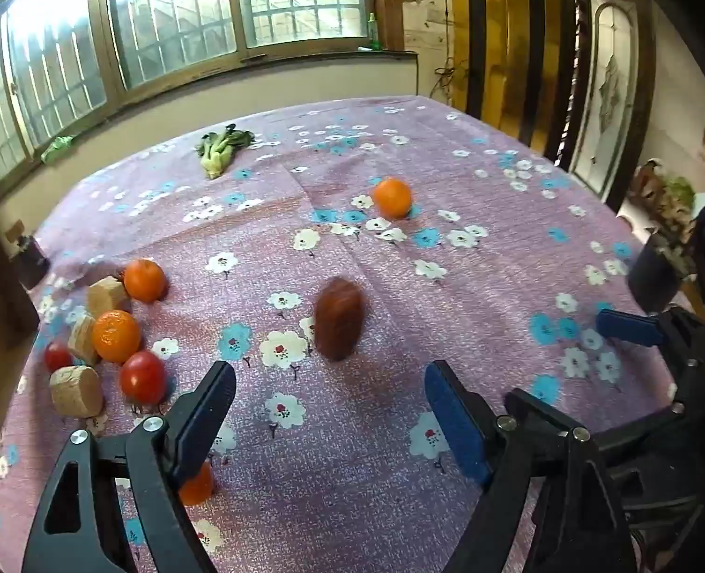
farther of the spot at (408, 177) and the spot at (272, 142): The spot at (272, 142)
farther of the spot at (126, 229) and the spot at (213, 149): The spot at (213, 149)
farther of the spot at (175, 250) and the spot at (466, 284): The spot at (175, 250)
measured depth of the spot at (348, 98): 110.2 centimeters
